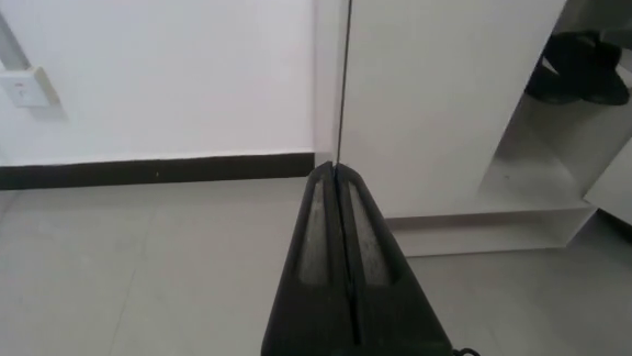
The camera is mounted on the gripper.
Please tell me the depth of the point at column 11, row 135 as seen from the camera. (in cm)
about 63.3 centimeters
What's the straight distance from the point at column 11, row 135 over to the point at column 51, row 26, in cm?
about 24.3 centimeters
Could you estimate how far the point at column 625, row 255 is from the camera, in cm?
about 66.0 centimeters
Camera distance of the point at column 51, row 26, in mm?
about 534 millimeters
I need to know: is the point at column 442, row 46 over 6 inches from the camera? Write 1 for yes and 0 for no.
1
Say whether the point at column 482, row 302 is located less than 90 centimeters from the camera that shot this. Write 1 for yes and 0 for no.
1
